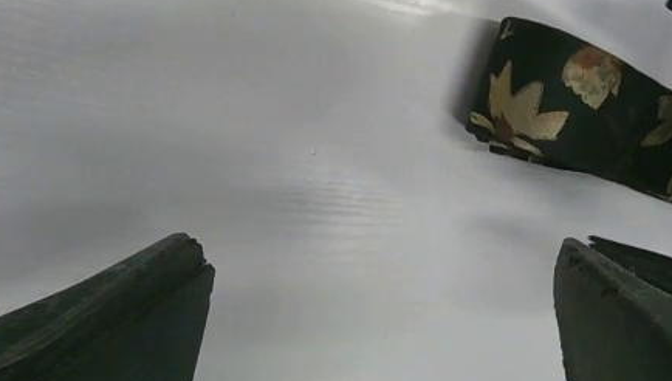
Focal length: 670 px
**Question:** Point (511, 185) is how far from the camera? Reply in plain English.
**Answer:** From where the picture was taken, point (511, 185) is about 27.0 centimeters away.

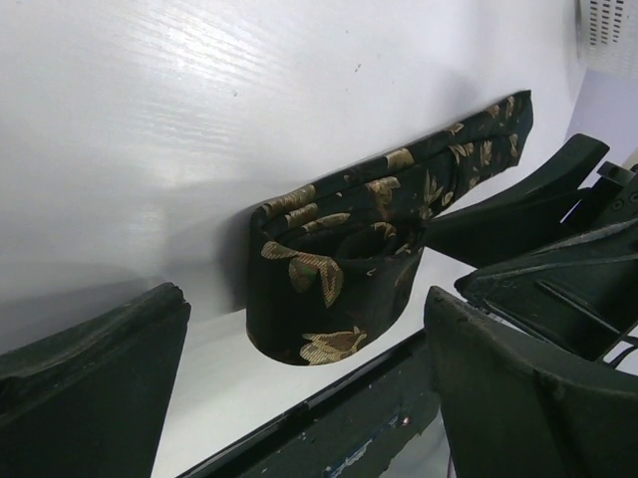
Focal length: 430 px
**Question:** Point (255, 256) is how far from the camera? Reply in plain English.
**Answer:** From where the picture was taken, point (255, 256) is about 16.3 centimeters away.

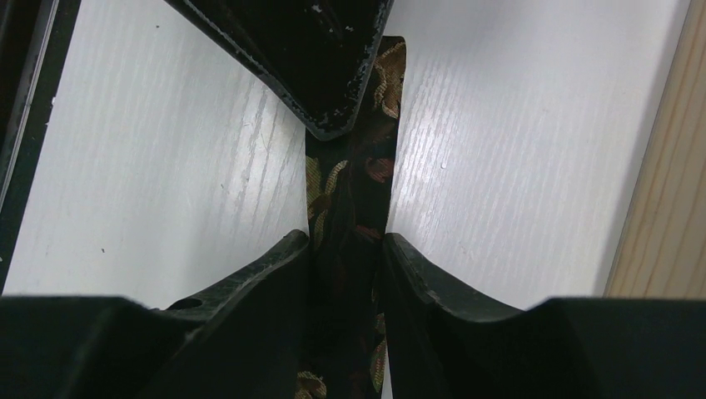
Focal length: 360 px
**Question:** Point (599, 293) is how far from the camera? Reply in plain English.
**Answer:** From where the picture was taken, point (599, 293) is about 15.1 centimeters away.

